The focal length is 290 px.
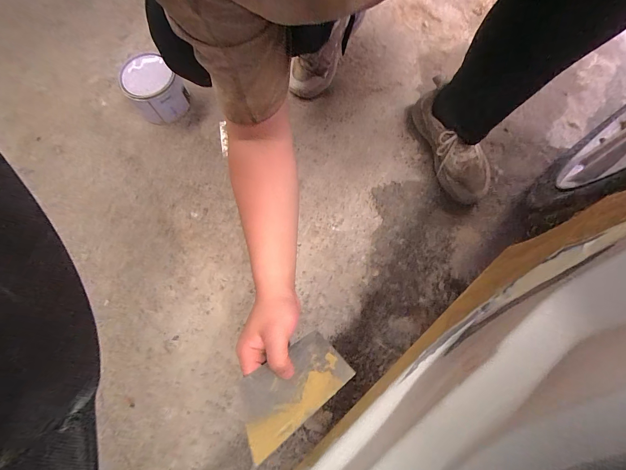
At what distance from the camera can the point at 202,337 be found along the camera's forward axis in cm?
60.8

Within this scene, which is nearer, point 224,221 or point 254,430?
point 254,430

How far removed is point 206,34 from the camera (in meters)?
0.302

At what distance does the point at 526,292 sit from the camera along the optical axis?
282 mm

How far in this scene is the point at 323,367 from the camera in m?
0.359

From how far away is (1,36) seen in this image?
0.794m

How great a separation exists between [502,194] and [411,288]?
318 millimetres

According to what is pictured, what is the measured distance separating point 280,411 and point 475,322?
9.07 inches

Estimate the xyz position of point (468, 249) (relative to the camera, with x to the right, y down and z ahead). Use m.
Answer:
(0.350, 0.032, 0.656)

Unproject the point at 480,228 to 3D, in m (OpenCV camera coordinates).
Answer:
(0.383, -0.014, 0.670)

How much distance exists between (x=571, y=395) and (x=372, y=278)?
0.412 metres

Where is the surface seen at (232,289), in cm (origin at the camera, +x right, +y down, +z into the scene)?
(-17.7, 12.0, 64.0)

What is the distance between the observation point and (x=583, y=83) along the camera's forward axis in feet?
2.521

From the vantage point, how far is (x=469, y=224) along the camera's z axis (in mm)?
672

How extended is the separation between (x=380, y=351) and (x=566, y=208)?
40.2 cm

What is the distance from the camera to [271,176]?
422 mm

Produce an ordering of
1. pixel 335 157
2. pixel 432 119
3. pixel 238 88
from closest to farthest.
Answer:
pixel 238 88 < pixel 432 119 < pixel 335 157

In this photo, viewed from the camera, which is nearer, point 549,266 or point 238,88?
point 549,266

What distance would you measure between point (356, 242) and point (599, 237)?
0.439 m

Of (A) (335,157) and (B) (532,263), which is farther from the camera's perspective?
(A) (335,157)

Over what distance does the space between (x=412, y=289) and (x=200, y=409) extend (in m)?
0.495

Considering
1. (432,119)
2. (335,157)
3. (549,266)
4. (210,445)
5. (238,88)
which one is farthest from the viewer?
(335,157)

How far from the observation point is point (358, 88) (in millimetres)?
772
